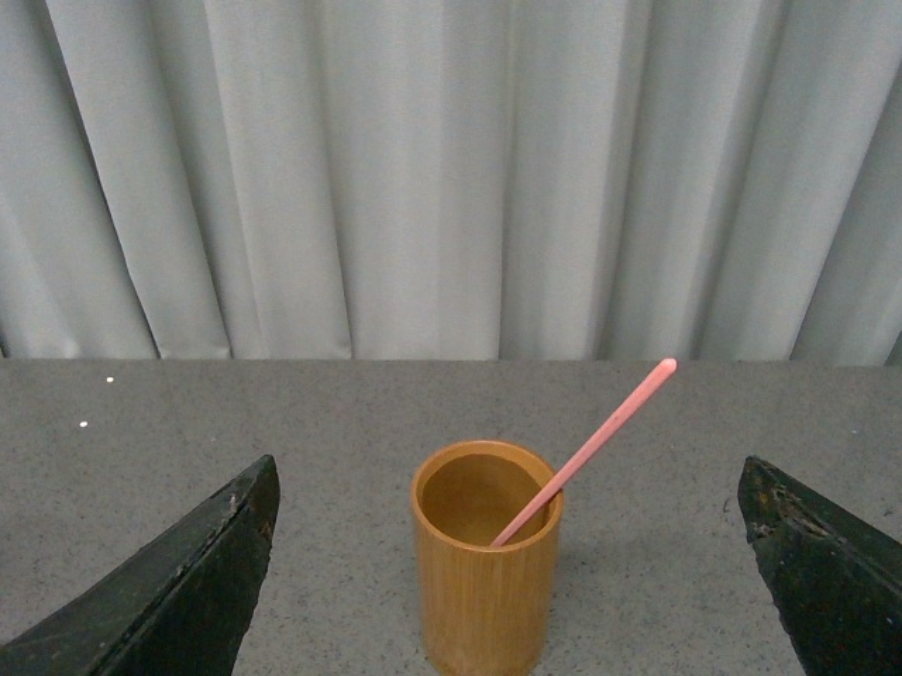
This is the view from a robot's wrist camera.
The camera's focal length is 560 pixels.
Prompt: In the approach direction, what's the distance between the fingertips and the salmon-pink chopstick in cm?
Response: ~10.2 cm.

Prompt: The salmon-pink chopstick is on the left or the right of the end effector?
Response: Right.

